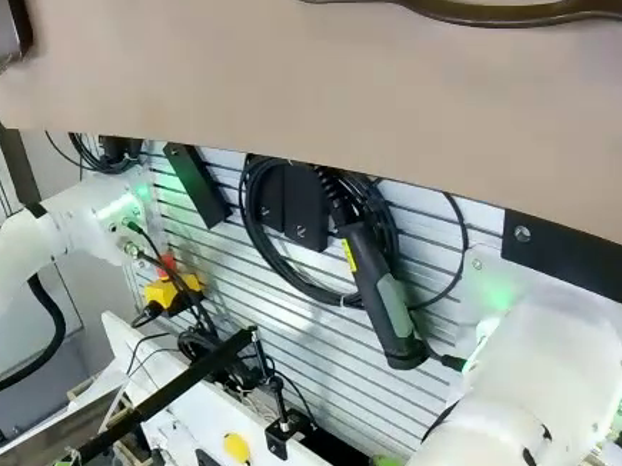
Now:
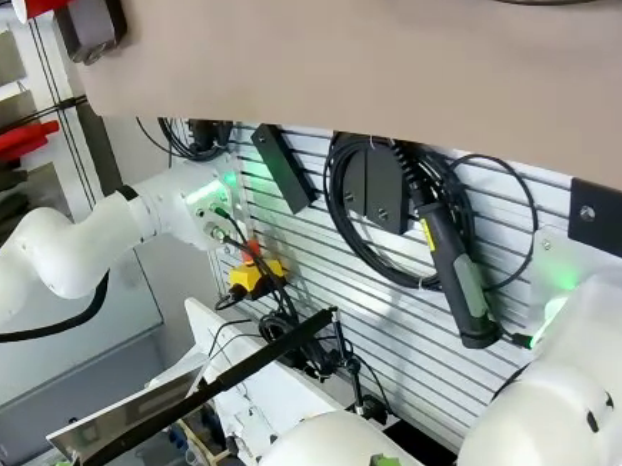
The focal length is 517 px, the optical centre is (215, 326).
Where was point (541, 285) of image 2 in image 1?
[471, 304]
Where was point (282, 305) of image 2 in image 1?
[200, 320]
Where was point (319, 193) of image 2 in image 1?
[234, 208]
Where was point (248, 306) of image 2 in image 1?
[165, 320]
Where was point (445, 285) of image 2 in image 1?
[368, 305]
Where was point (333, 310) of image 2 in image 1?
[253, 329]
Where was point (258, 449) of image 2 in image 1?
[183, 461]
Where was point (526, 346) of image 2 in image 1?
[458, 369]
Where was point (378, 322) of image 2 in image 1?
[299, 337]
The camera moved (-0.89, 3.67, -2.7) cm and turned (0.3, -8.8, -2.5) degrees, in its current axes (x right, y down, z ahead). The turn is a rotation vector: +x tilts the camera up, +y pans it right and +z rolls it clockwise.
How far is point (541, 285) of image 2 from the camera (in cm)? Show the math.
In image 1: (471, 304)
Lens distortion: too large to triangulate
Depth ≈ 47.4 cm
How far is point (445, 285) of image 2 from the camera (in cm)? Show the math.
In image 1: (368, 305)
Lens distortion: too large to triangulate
Depth ≈ 55.6 cm
